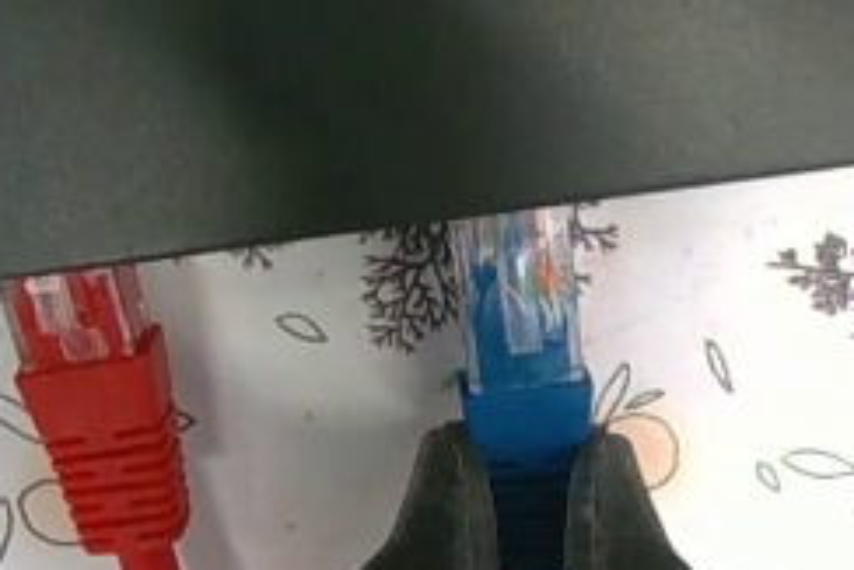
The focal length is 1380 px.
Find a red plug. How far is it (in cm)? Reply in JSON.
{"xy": [89, 347], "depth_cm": 13.6}
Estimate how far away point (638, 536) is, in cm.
11.0
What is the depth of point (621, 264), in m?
0.153
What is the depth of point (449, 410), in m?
0.157
